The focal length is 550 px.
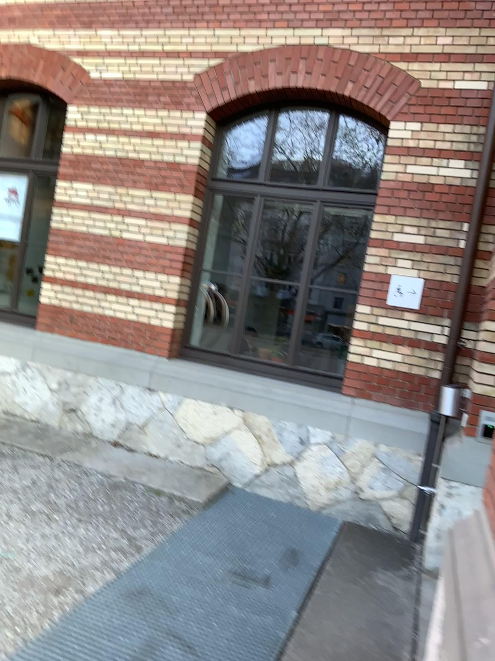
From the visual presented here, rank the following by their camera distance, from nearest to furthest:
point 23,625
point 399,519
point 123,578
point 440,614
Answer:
point 440,614, point 23,625, point 123,578, point 399,519

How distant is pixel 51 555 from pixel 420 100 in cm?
431

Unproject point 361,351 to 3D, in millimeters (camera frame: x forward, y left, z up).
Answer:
(4645, -970, -236)

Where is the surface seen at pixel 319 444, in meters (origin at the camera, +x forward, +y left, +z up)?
(4.63, -0.62, -1.02)

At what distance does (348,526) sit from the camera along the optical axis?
171 inches

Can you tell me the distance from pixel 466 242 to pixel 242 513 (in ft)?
9.16

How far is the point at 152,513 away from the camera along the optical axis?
13.1 feet

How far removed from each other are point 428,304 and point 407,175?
1.09m

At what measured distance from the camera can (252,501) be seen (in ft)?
15.2

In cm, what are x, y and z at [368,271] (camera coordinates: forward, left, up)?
(464, -103, 44)

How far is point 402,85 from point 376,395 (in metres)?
2.60

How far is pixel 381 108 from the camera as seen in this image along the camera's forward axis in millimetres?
4680

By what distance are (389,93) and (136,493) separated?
12.8 feet

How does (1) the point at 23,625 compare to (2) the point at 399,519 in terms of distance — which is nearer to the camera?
(1) the point at 23,625

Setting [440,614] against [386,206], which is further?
[386,206]

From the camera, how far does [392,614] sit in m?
3.09

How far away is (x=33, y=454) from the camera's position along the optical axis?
4672 mm

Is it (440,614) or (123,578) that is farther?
(123,578)

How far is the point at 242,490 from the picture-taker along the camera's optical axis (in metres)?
4.83

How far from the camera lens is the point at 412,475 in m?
4.39

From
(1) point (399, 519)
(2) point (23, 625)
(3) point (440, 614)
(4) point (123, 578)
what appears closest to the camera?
(3) point (440, 614)

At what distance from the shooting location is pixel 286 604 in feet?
10.1

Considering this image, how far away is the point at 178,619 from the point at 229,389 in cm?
233
